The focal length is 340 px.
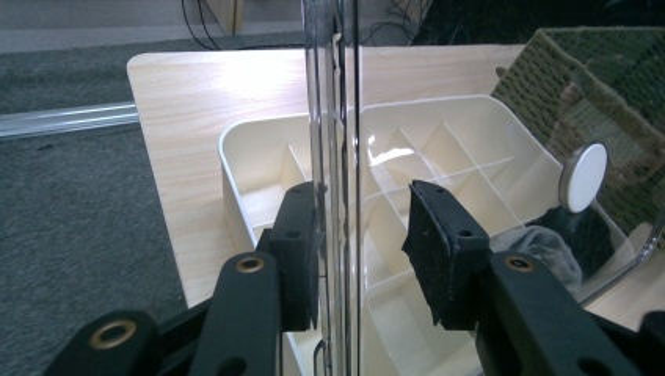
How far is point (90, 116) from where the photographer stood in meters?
1.008

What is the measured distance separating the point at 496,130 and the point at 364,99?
0.155 metres

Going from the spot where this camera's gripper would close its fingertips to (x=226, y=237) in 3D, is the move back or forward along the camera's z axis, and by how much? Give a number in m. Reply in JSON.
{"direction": "forward", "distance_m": 0.151}

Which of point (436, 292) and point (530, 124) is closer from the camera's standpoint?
point (436, 292)

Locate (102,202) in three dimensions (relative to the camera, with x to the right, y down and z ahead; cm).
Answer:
(-60.5, 4.1, 89.1)

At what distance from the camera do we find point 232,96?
1.163ft

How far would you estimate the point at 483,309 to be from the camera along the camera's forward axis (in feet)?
0.228

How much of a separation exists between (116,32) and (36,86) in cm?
38.8

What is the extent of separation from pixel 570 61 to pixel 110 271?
38.00 inches

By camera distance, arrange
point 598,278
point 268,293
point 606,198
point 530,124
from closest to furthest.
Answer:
point 268,293 → point 598,278 → point 606,198 → point 530,124

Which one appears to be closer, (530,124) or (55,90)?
(530,124)

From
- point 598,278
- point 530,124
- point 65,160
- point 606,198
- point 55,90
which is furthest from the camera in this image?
point 55,90

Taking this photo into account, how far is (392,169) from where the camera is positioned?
0.336 metres

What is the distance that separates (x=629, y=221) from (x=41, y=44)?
5.291 feet

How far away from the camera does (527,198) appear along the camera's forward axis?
0.338 meters

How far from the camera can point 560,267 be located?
239 millimetres

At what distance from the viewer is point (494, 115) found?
0.353 meters

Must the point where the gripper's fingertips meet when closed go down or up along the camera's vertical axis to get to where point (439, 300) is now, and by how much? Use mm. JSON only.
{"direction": "down", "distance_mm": 19}

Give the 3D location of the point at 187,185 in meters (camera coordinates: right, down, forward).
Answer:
(-0.119, -0.001, 0.279)

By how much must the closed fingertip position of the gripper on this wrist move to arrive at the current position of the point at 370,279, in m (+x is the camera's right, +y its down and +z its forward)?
(0.021, 0.068, 0.160)

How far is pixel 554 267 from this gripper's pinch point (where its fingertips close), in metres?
0.202

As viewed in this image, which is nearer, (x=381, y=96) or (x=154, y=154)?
(x=154, y=154)

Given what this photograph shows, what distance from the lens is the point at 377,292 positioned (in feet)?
0.759

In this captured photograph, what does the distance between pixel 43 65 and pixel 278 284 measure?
1444mm

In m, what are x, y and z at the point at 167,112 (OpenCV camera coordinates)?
(-0.154, -0.071, 0.317)

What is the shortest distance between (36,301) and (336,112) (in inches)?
37.85

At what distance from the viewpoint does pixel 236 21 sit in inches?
55.86
